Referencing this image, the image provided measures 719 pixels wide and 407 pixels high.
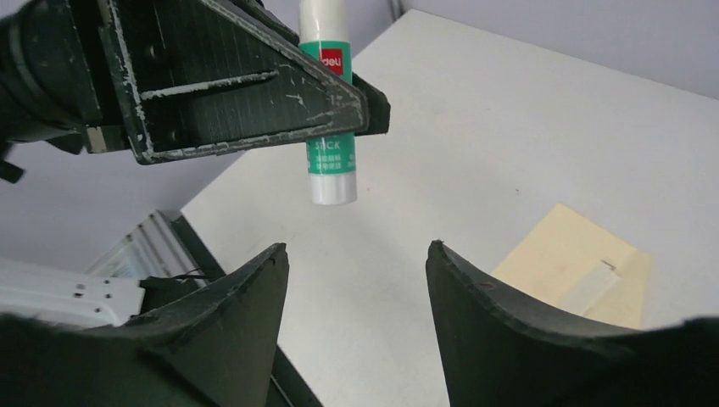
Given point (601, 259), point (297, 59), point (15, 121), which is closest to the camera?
point (297, 59)

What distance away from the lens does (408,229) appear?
1.880 ft

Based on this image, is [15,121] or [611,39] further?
[611,39]

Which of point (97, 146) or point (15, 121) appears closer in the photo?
point (97, 146)

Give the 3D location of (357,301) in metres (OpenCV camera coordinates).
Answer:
(-0.004, 0.139, 0.537)

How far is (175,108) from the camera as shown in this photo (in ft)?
0.467

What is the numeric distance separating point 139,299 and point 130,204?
343mm

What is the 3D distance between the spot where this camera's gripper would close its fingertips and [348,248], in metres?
0.440

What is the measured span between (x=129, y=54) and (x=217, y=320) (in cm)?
10.7

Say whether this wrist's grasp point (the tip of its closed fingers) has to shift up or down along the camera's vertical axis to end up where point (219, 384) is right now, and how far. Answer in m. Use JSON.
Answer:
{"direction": "down", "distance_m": 0.019}

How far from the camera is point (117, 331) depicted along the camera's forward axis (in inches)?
2.38

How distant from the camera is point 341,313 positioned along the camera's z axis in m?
0.534

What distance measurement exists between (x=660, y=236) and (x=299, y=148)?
0.595 meters

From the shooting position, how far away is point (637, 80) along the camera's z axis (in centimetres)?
59.2

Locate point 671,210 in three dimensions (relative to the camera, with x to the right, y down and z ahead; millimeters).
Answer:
(408, 5, 476)

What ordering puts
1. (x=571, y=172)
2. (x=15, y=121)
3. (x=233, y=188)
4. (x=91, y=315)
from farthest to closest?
(x=233, y=188), (x=571, y=172), (x=91, y=315), (x=15, y=121)

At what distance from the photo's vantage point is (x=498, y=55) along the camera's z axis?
71.1 cm

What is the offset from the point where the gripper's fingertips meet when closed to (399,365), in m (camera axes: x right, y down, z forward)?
(0.053, 0.189, 0.325)

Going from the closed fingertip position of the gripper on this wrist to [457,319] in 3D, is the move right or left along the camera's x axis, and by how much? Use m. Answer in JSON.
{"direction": "right", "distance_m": 0.028}

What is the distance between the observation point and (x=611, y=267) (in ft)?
1.511

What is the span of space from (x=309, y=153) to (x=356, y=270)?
438mm

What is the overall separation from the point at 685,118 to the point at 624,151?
0.333 feet

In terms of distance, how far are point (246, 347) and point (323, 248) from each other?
509 millimetres

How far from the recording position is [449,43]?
769 mm

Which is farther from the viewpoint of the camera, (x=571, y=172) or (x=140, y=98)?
(x=571, y=172)

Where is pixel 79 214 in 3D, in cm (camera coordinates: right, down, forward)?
(-52.1, 1.5, 67.2)

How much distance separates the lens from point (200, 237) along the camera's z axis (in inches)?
27.20
